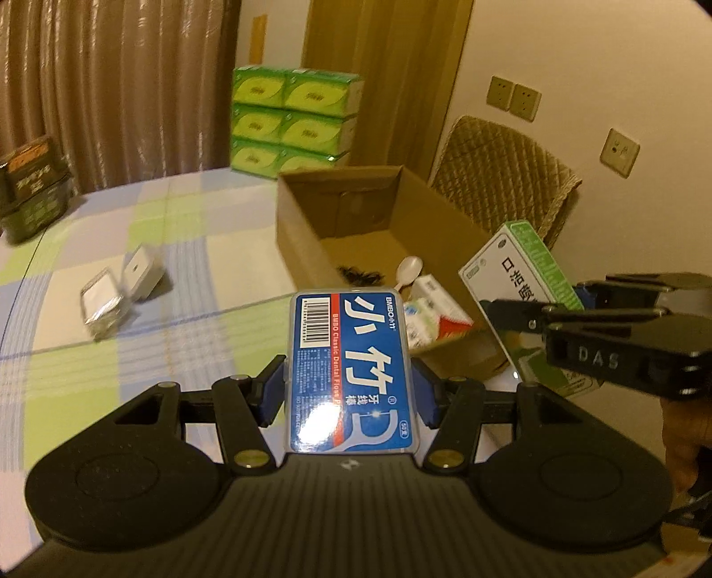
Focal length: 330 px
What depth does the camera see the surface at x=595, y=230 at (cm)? 63.2 cm.
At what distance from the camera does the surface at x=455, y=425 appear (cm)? 7.3 cm.
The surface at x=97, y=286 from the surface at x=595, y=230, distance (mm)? 975 mm.
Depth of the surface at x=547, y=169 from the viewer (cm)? 65.2 cm.
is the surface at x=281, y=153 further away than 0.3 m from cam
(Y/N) Y.
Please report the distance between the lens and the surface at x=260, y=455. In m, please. 0.062 m.
